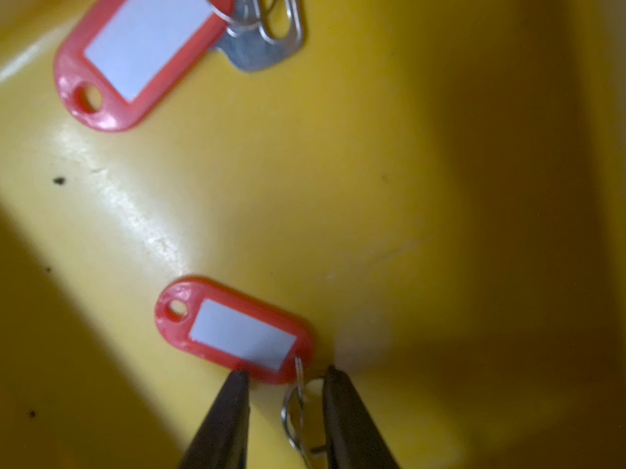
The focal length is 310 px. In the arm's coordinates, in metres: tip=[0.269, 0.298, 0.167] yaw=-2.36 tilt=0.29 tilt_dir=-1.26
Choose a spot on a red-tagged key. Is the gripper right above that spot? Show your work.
Red-tagged key: pixel (152, 25)
Going straight down, the gripper lands at: (285, 378)
Error right in the image ≈ -0.031 m
Error up in the image ≈ 0.092 m
Image right, in the arm's axes = (cos(yaw), sin(yaw)) = (cos(-2.36), sin(-2.36)) = (-0.710, -0.704)
Image up, in the arm's axes = (-sin(yaw), cos(yaw)) = (0.704, -0.710)
Move = error right × image right + error up × image up = -0.031 × (-0.710, -0.704) + 0.092 × (0.704, -0.710) = (0.087, -0.043) m
Goal = tip + move = (0.269, 0.298) + (0.087, -0.043) = (0.356, 0.255) m
Length of the move = √(0.087² + (-0.043)²) = 0.097 m
Lined up (within 0.02 m)? 0.097 ≥ 0.02, so no
